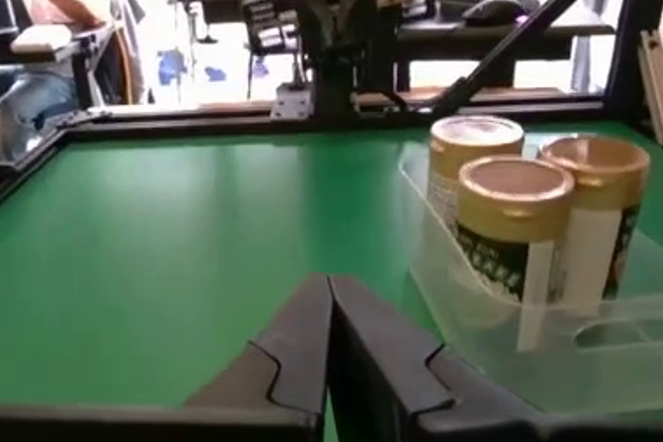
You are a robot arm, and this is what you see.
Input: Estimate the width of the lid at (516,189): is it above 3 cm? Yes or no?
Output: Yes
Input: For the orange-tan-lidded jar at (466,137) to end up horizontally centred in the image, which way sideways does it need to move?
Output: Left
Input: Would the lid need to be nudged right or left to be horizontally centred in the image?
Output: Left
